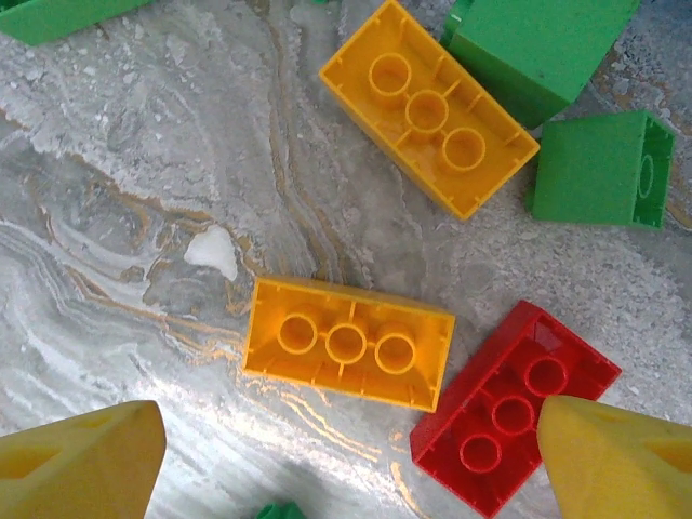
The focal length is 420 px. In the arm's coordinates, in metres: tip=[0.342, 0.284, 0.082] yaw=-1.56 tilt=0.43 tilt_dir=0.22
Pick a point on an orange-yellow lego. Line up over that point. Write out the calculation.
Orange-yellow lego: at (354, 341)
Going straight down, the gripper lands at: (364, 363)
Gap right in the image ≈ -0.004 m
Gap up in the image ≈ 0.008 m
Image right, in the arm's axes = (cos(yaw), sin(yaw)) = (cos(-1.56), sin(-1.56)) = (0.011, -1.000)
Image up, in the arm's axes = (-sin(yaw), cos(yaw)) = (1.000, 0.011)
Move = gap right × image right + gap up × image up = -0.004 × (0.011, -1.000) + 0.008 × (1.000, 0.011) = (0.008, 0.004) m
Target = tip + move = (0.342, 0.284) + (0.008, 0.004) = (0.350, 0.288) m
Length of the move = √(0.008² + 0.004²) = 0.009 m
Lined up to begin with (within 0.02 m)? 0.009 < 0.02, so yes
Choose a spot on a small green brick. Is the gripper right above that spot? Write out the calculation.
Small green brick: at (603, 164)
Going straight down, the gripper lands at: (364, 363)
Gap right in the image ≈ 0.071 m
Gap up in the image ≈ 0.060 m
Image right, in the arm's axes = (cos(yaw), sin(yaw)) = (cos(-1.56), sin(-1.56)) = (0.011, -1.000)
Image up, in the arm's axes = (-sin(yaw), cos(yaw)) = (1.000, 0.011)
Move = gap right × image right + gap up × image up = 0.071 × (0.011, -1.000) + 0.060 × (1.000, 0.011) = (0.061, -0.070) m
Target = tip + move = (0.342, 0.284) + (0.061, -0.070) = (0.403, 0.214) m
Length of the move = √(0.061² + (-0.070)²) = 0.093 m
Lined up (within 0.02 m)? 0.093 ≥ 0.02, so no
